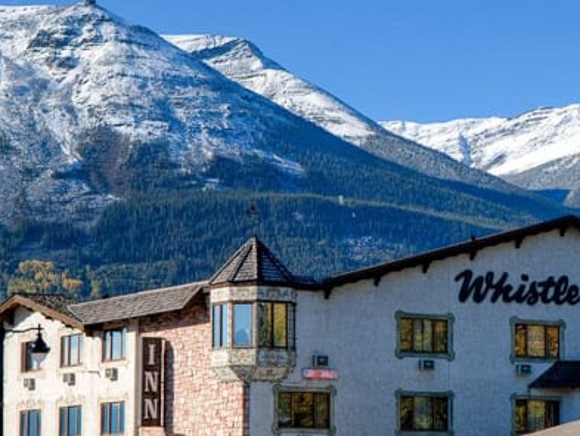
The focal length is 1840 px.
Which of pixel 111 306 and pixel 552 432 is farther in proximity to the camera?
pixel 111 306

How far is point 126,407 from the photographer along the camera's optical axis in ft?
240

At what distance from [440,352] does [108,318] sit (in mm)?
13554

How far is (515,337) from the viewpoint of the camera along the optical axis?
72152mm

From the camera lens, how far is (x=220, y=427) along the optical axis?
67.2 metres

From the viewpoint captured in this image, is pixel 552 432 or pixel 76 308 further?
pixel 76 308

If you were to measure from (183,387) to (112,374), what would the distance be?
5.00m

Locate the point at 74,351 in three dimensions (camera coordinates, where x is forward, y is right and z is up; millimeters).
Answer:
(77213, -8964, -5546)

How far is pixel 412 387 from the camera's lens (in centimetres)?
6980

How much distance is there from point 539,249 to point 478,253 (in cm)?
291

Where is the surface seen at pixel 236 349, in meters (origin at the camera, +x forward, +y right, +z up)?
(65.89, -1.90, -4.70)

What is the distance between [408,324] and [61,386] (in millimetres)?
16471

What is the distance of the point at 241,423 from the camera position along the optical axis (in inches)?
2588

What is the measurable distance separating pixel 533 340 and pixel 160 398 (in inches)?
586

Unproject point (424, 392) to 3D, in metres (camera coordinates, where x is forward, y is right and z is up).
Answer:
(69.95, 5.12, -6.65)

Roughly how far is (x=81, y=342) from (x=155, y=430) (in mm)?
6807

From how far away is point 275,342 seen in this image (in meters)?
66.3

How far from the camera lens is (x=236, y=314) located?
66.4 meters

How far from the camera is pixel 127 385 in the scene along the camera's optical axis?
7307 centimetres

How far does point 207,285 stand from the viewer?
223 ft
